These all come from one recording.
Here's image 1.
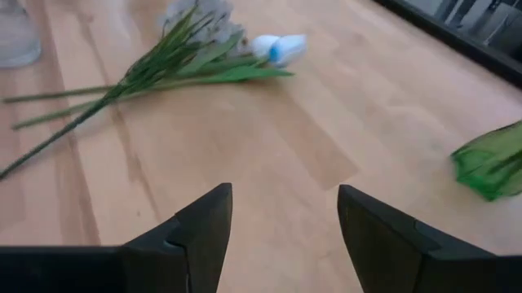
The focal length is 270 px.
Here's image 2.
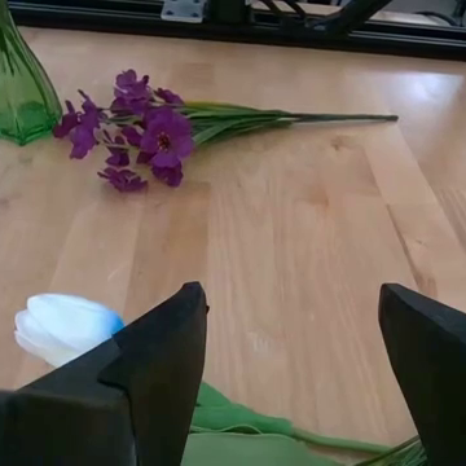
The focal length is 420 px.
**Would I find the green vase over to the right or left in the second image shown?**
left

